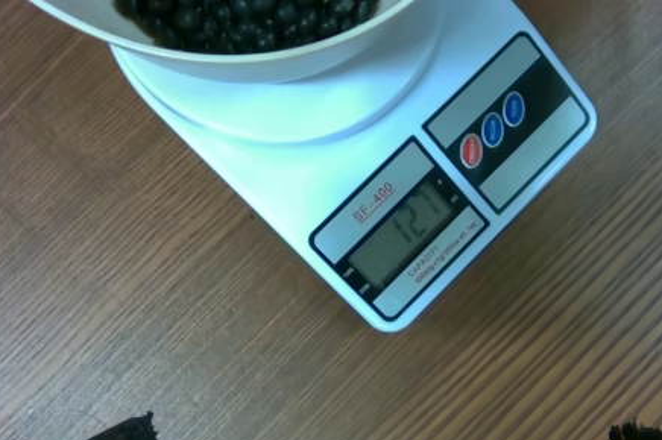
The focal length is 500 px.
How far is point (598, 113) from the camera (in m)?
0.26
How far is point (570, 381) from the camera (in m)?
0.26
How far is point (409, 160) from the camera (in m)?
0.22
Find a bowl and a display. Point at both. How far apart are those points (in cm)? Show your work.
Bowl: pixel (295, 59), depth ≈ 14.0 cm
Display: pixel (392, 245), depth ≈ 22.6 cm
Gap across the image ≈ 5.5 cm
Depth gap = 22.6 - 14.0 = 8.6 cm
Straight-line distance = √(gap across the image² + depth gap²) = √(5.5² + 8.6²) = 10.2 cm
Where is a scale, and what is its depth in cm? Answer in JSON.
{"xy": [389, 157], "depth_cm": 22.1}
